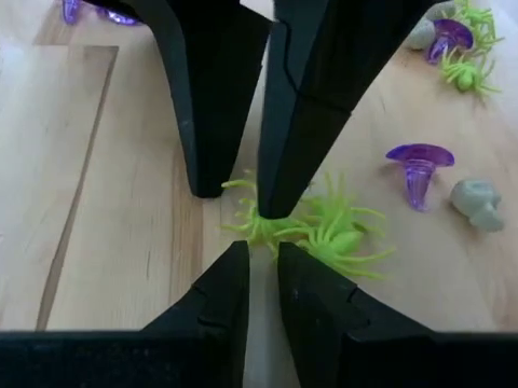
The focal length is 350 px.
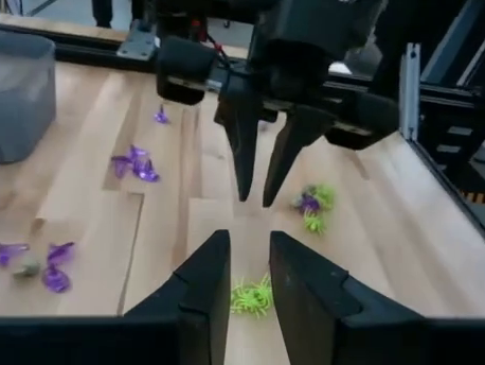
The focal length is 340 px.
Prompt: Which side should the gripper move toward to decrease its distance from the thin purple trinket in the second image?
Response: Left

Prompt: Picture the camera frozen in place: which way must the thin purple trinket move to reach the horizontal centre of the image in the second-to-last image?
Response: Left

